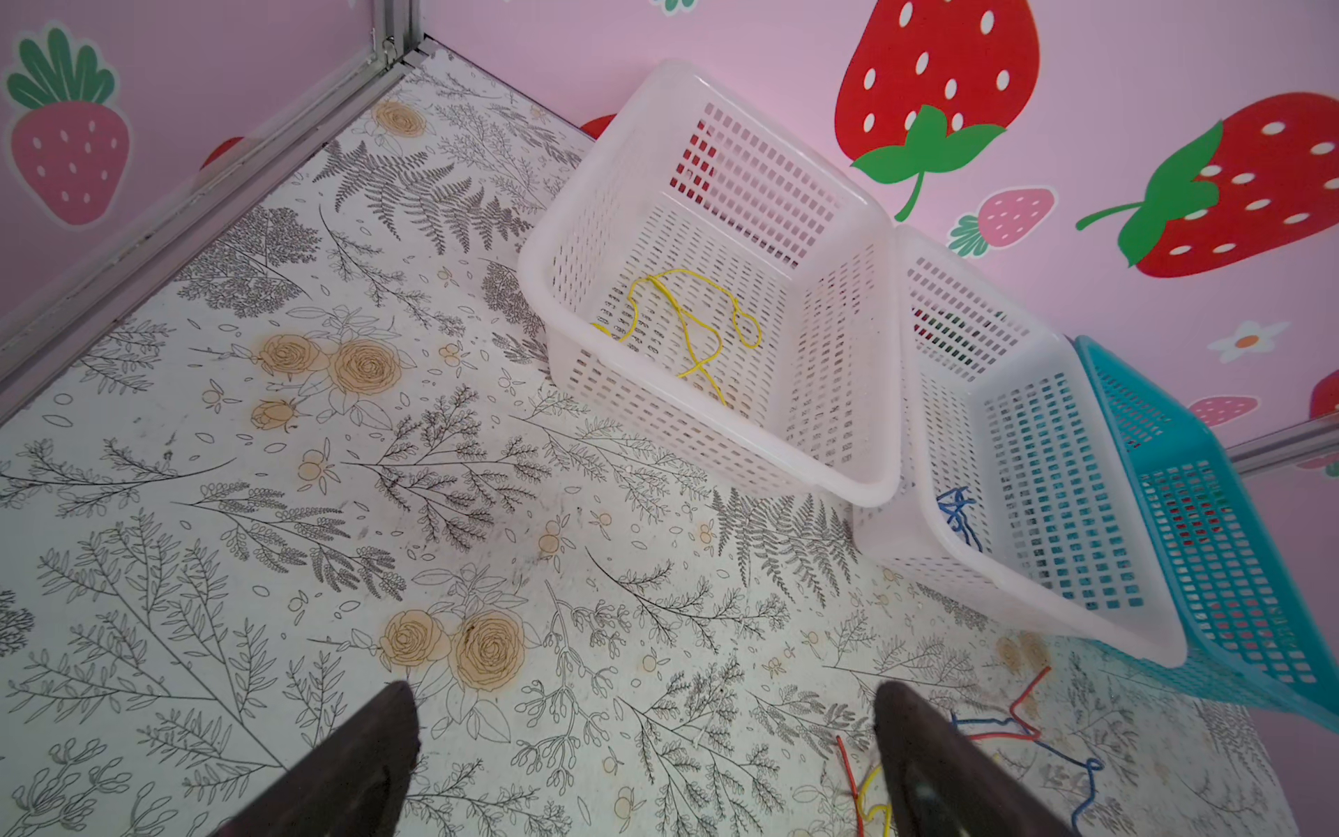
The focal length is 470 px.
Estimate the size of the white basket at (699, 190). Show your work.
True size ≈ 26.7 cm
Edge pixels: (566, 184), (900, 419)
Size in pixels = √((900 - 566)² + (419 - 184)²) = 408 px
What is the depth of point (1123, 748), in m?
0.44
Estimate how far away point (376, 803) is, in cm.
8.1
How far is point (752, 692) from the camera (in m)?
0.31
